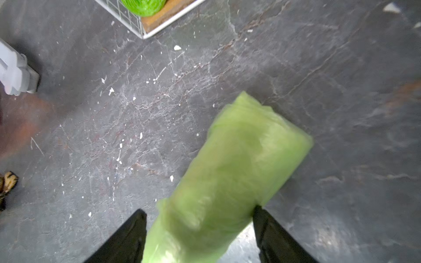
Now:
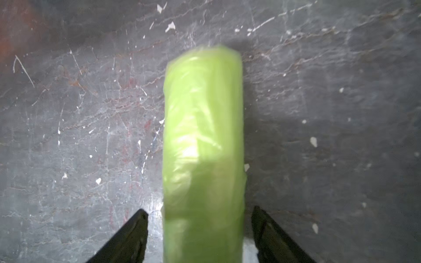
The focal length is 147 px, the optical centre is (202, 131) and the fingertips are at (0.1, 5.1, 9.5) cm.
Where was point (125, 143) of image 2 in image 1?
[100, 181]
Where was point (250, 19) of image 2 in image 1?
[153, 72]
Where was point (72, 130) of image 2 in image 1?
[69, 181]
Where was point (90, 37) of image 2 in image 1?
[69, 111]
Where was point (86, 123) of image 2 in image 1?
[76, 173]
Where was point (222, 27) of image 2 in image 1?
[139, 82]
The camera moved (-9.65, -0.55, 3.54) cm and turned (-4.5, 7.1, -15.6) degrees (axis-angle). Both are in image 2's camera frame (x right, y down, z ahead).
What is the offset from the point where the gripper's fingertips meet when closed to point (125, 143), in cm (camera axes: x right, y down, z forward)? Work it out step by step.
Same point in image 1: (100, 181)
Lens distortion: small
With the camera's turn undone = (100, 181) rotated by (4.5, -7.1, 15.6) degrees = (63, 139)
Shift in x = 63 - 125 = -62 px
Pixels from centre = 63 - 202 = -139 px
Depth = (focal length * move right - pixels from centre * move ahead) / shift = (147 * (-9.65) - (-139) * 3.54) / (-62) = (-1418.55 - (-492.06)) / (-62) = -926.49 / (-62) = 14.9 cm
Right of the camera = (x - centre x) * depth / focal length = (125 - 202) * 14.9 / 147 = -7.8 cm
Down from the camera = (y - centre y) * depth / focal length = (143 - 131) * 14.9 / 147 = 1.2 cm
From the fingertips = (right, down, depth) - fingertips = (-7.8, 1.2, 14.9) - (0.1, 5.1, 9.5) = (-7.9, -3.9, 5.4) cm
If I closed now, would that point be between the fingertips? no
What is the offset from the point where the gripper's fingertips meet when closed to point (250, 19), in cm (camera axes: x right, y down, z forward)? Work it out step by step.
Same point in image 1: (153, 72)
Lens distortion: small
With the camera's turn undone = (153, 72) rotated by (4.5, -7.1, 15.6) degrees = (151, 40)
Shift in x = 151 - 250 = -99 px
Pixels from centre = 151 - 202 = -51 px
Depth = (focal length * move right - pixels from centre * move ahead) / shift = (147 * (-9.65) - (-51) * 3.54) / (-99) = (-1418.55 - (-180.54)) / (-99) = -1238.01 / (-99) = 12.5 cm
Right of the camera: about 4.1 cm
Down from the camera: about -8.9 cm
From the fingertips = (right, down, depth) - fingertips = (4.1, -8.9, 12.5) - (0.1, 5.1, 9.5) = (4.0, -14.0, 3.0) cm
If I closed now, would that point be between the fingertips? no
